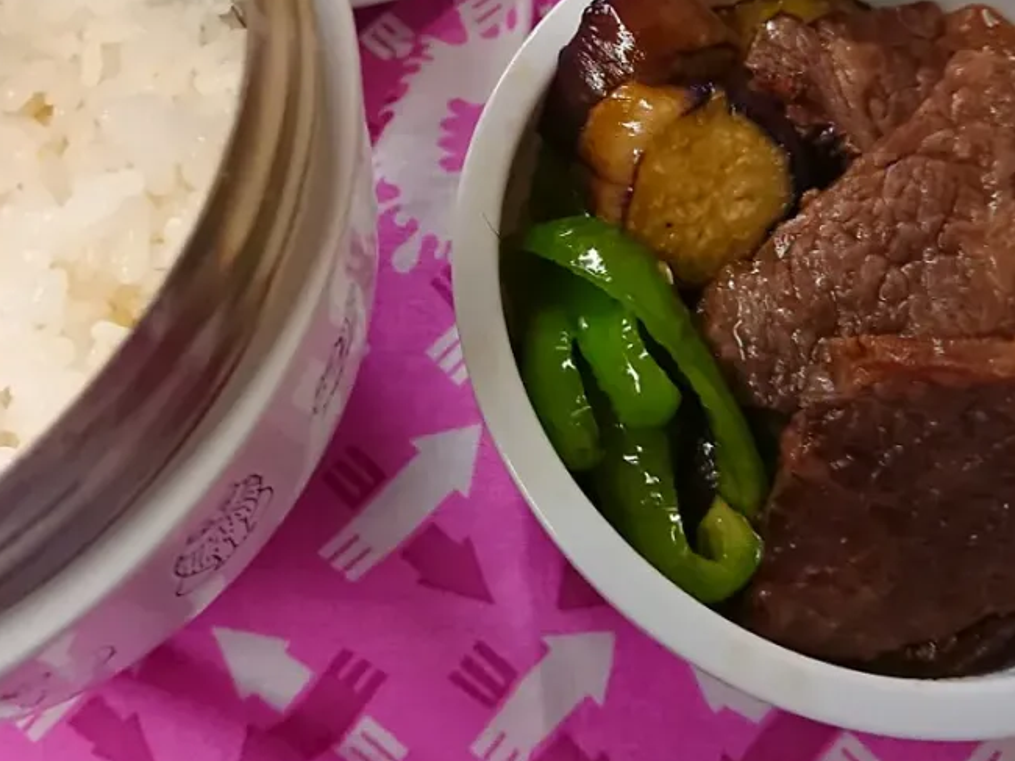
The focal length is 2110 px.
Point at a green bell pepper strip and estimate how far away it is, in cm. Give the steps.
Pixel: (667, 332)
Endpoints: (573, 216), (764, 500)
Apparent size = √((764 - 573)² + (500 - 216)²) = 342 px
Actual size ≈ 4.2 cm
Depth = focal length · actual size / apparent size = 2110 · 4.2 / 342 = 25.9 cm
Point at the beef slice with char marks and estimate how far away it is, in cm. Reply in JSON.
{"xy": [953, 228], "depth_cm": 26.7}
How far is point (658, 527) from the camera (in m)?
0.261
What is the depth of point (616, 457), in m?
0.265
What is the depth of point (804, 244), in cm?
26.7
